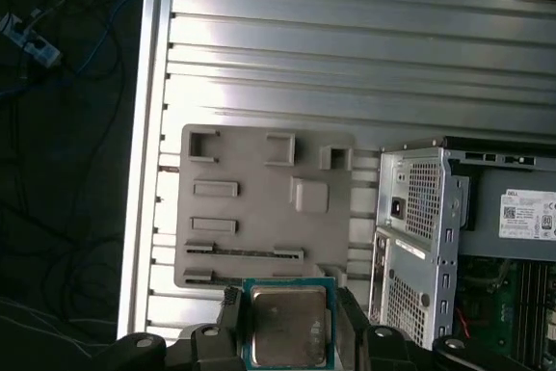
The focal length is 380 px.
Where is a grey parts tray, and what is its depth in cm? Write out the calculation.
Location: (264, 198)
Edges: (178, 205), (349, 213)
Span in the image = sqrt((349 - 178)**2 + (213 - 205)**2) = 171 px
Actual span ~ 21.5 cm
Distance from the camera = focal length * actual span / span in the image = 380 * 21.5 / 171 = 47.8 cm
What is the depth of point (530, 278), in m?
0.469
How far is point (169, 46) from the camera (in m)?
0.496
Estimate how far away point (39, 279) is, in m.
1.321
